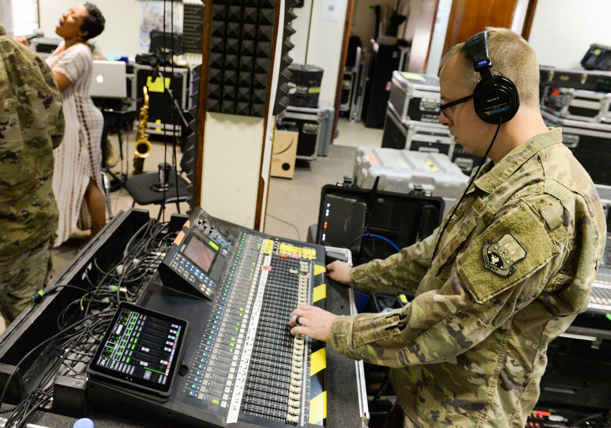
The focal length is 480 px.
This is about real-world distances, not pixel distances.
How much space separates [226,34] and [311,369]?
102cm

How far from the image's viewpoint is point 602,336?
6.15 feet

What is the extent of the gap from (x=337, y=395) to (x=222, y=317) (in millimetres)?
335

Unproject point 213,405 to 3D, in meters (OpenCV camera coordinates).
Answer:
(-0.18, 0.38, 0.93)

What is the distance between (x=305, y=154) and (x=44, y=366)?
448cm

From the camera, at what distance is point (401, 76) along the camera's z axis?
409cm

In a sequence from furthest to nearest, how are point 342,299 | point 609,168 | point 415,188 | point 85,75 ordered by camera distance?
point 609,168 → point 85,75 → point 415,188 → point 342,299

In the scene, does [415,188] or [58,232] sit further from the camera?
[58,232]

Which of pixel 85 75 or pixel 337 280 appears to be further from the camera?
pixel 85 75

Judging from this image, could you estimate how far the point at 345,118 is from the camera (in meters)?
8.38

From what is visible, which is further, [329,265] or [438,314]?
[329,265]

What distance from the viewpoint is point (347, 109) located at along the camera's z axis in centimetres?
809

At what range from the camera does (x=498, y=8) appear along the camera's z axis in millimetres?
5602

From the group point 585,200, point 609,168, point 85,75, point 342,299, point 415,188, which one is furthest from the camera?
point 609,168

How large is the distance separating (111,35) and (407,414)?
6.35m

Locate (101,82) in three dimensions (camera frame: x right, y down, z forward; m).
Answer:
(-1.64, -1.05, 3.83)

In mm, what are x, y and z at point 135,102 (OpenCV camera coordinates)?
(-1862, -1222, 5223)

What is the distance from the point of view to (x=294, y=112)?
5289 millimetres

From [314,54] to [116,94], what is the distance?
295 cm

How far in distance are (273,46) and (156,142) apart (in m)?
4.50

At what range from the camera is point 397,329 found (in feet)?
3.58

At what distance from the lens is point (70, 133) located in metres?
2.92

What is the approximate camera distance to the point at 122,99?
4.13m
